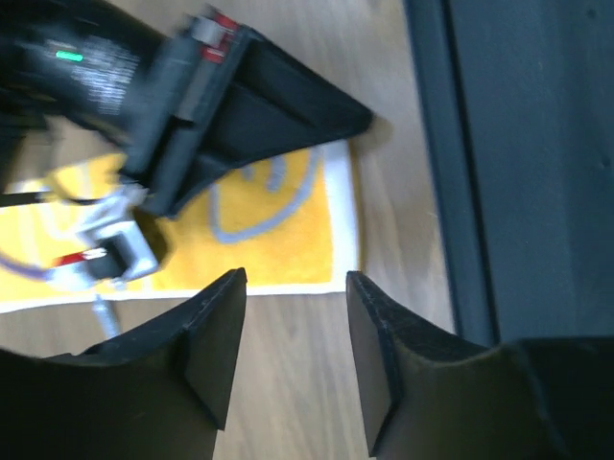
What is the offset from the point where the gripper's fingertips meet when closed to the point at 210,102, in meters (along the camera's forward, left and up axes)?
(0.019, 0.039, 0.076)

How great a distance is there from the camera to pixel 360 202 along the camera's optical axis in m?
0.23

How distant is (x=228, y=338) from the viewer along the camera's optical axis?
12.1cm

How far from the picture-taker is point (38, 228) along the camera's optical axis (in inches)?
13.99

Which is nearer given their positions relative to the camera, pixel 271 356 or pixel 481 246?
pixel 481 246

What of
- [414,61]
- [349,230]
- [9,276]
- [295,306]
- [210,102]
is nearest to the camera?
[210,102]

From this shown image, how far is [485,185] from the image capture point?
0.652 feet

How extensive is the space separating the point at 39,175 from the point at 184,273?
178 millimetres

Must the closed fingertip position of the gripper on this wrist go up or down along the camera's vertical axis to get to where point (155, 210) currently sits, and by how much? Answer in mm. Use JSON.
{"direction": "up", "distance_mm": 28}

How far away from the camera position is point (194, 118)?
17.0cm

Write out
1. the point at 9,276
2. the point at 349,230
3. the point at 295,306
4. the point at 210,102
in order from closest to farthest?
the point at 210,102 → the point at 349,230 → the point at 295,306 → the point at 9,276

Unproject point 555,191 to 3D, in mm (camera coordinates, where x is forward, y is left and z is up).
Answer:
(186, -123, 22)

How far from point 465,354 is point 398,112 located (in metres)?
0.17

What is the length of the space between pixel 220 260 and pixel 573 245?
217mm

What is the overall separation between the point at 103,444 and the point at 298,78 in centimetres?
16.7

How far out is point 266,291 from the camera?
26.3 cm

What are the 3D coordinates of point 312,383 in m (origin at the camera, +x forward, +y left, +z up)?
(0.263, -0.002, -0.104)

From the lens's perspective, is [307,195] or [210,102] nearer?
[210,102]

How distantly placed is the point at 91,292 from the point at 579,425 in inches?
15.08

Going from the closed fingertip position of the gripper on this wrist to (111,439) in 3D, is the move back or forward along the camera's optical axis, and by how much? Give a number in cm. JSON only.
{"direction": "back", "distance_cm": 9.3}

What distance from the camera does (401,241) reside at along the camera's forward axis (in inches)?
8.75

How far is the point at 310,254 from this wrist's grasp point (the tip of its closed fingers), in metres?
0.10

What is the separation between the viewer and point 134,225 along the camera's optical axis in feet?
0.66

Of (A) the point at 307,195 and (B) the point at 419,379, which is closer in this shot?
(B) the point at 419,379

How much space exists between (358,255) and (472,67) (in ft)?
0.39

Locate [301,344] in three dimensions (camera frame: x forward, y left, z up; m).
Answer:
(0.262, 0.006, -0.076)

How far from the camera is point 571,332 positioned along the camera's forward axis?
19.3 cm
